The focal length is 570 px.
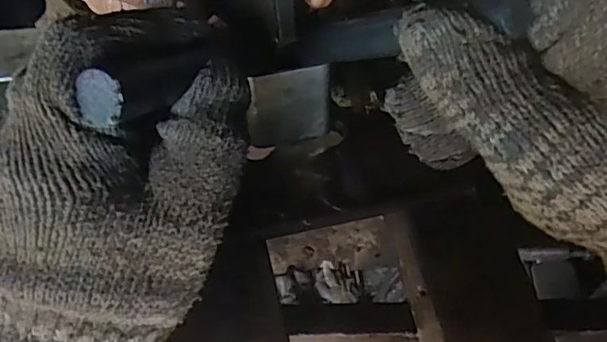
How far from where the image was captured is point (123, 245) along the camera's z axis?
0.181m

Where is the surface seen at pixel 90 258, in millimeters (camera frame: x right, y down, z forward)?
(-66, 27, 178)

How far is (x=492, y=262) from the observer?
0.892ft

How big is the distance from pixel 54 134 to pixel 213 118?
0.050m

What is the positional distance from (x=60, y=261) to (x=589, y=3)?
0.174 m

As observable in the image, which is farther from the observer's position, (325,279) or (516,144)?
(325,279)

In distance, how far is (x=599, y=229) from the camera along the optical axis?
7.15 inches

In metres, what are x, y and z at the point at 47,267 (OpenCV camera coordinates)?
(-0.079, 0.030, 0.177)

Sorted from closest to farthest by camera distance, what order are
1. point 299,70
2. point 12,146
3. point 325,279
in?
point 12,146, point 299,70, point 325,279

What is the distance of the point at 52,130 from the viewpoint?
6.67 inches

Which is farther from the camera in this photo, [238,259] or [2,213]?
[238,259]

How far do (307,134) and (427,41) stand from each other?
0.122 m

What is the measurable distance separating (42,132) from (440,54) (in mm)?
123

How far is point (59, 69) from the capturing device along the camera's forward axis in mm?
169

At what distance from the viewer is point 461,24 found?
0.176 m

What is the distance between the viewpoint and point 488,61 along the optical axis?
0.173 meters

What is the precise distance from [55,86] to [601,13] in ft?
0.523

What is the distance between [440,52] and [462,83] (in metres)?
0.012

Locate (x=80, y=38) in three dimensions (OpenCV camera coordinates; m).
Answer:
(-0.068, -0.040, 0.174)

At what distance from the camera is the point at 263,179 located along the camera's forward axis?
0.961 feet

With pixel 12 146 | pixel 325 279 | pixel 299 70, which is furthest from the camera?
pixel 325 279

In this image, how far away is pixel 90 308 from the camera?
0.595ft

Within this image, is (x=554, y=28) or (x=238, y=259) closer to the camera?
(x=554, y=28)
